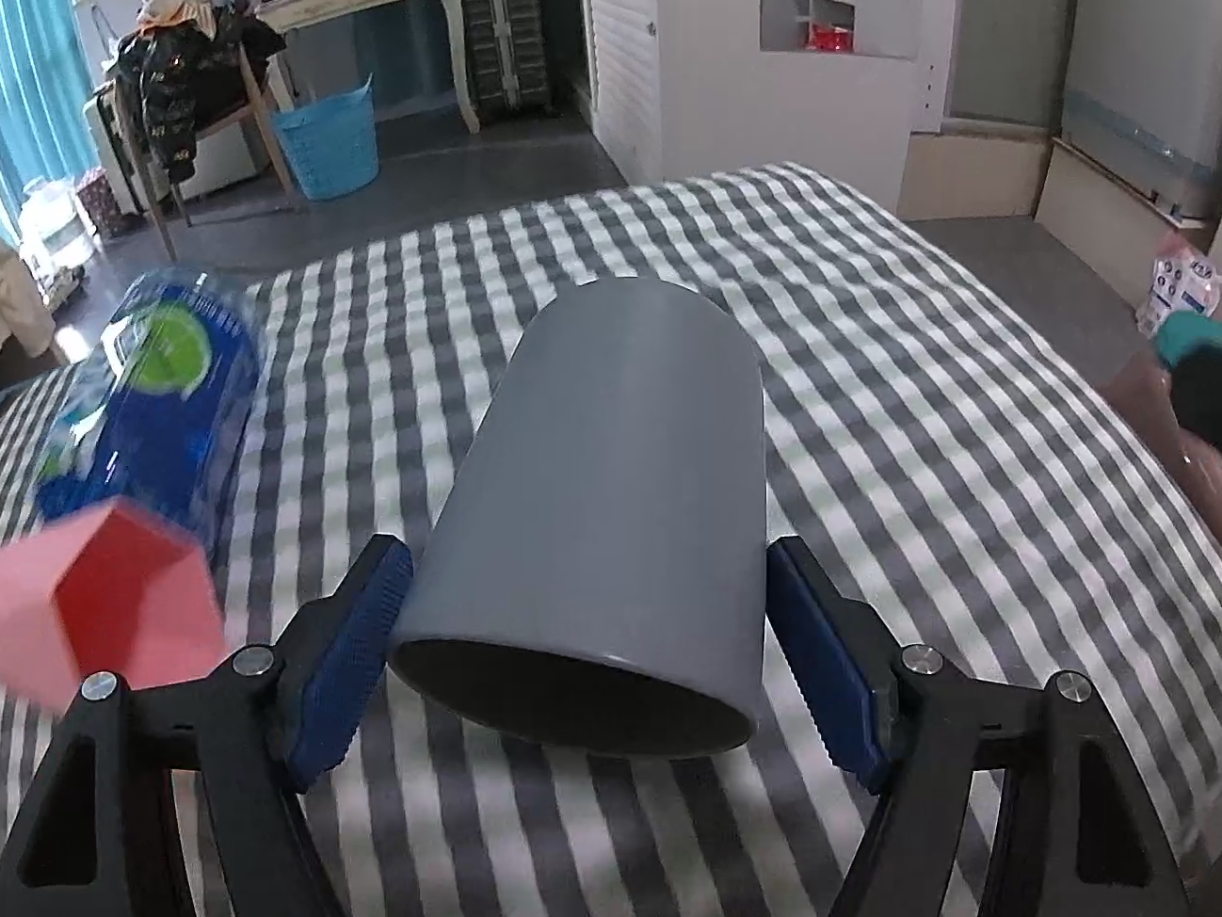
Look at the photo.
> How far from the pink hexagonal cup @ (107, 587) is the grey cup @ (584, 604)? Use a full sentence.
distance from the grey cup @ (584, 604) to the pink hexagonal cup @ (107, 587) is roughly 15.1 centimetres
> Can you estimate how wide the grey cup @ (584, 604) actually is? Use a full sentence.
Edge to edge, the grey cup @ (584, 604) spans 5.9 centimetres.
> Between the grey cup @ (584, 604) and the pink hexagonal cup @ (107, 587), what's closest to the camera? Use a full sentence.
In this photo, of the grey cup @ (584, 604) and the pink hexagonal cup @ (107, 587), the one closer to the camera is the grey cup.
